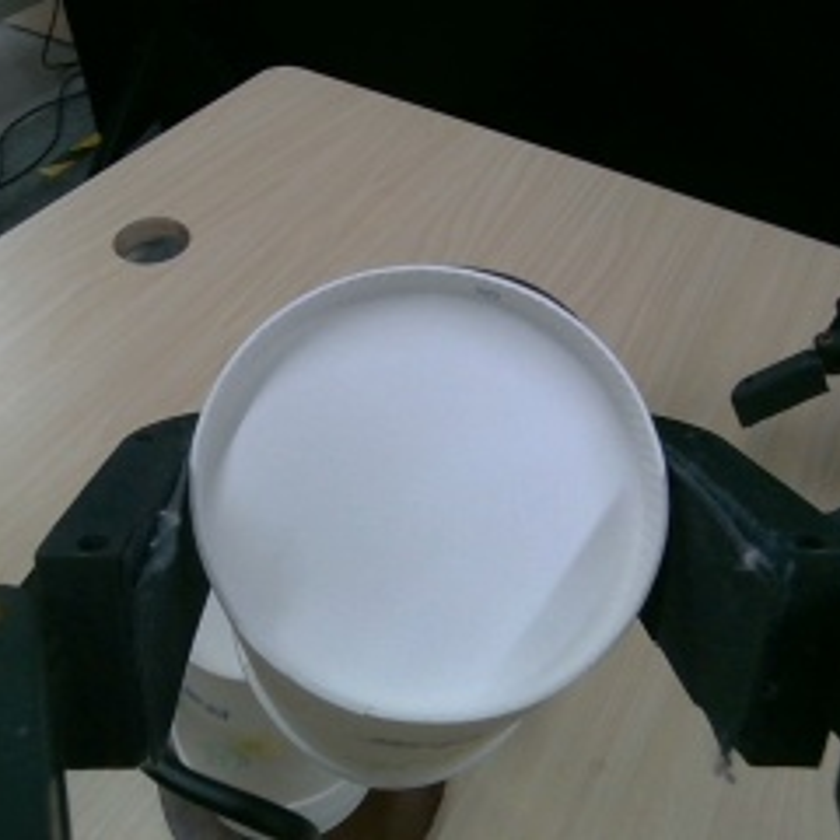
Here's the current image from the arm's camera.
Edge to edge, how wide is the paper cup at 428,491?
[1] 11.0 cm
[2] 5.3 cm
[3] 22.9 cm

2

